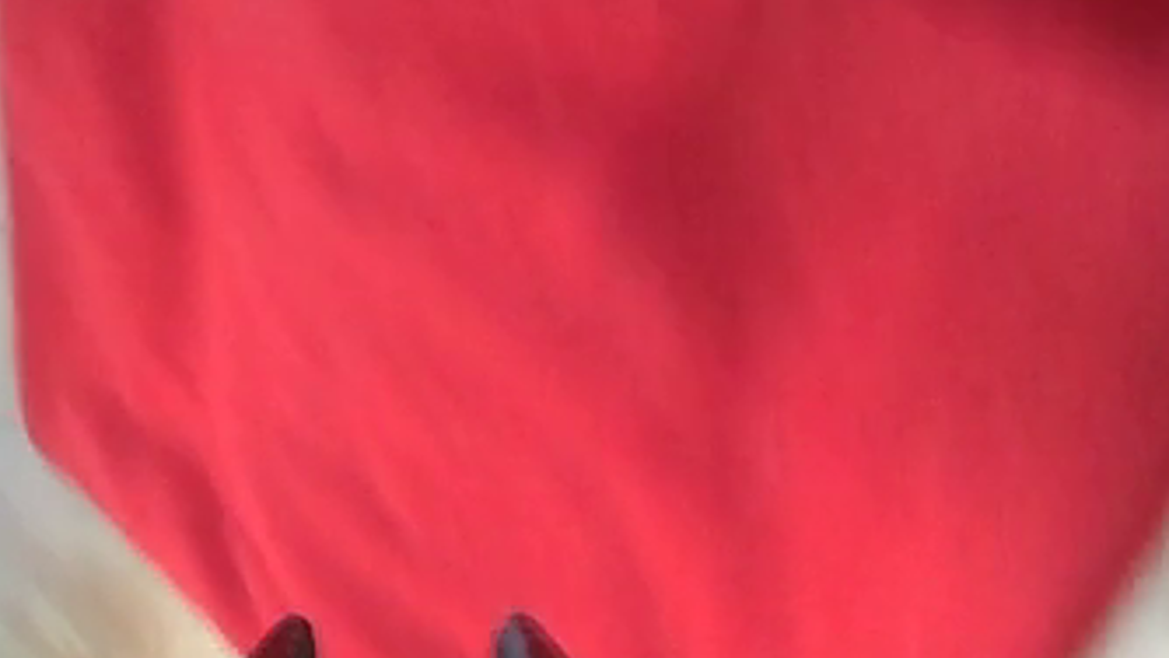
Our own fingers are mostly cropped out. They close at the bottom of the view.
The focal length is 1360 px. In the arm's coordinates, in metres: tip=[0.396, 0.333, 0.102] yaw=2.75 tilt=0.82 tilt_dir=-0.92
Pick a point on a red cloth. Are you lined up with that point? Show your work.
Red cloth: pixel (694, 141)
Where the gripper would land if lowered vertically: (790, 406)
Error right in the image ≈ -0.020 m
Error up in the image ≈ 0.037 m
Image right, in the arm's axes = (cos(yaw), sin(yaw)) = (cos(2.75), sin(2.75)) = (-0.924, 0.382)
Image up, in the arm's axes = (-sin(yaw), cos(yaw)) = (-0.382, -0.924)
Move = error right × image right + error up × image up = -0.020 × (-0.924, 0.382) + 0.037 × (-0.382, -0.924) = (0.004, -0.042) m
Target = tip + move = (0.396, 0.333) + (0.004, -0.042) = (0.400, 0.291) m
Length of the move = √(0.004² + (-0.042)²) = 0.042 m
Lined up (within 0.02 m)? 0.042 ≥ 0.02, so no
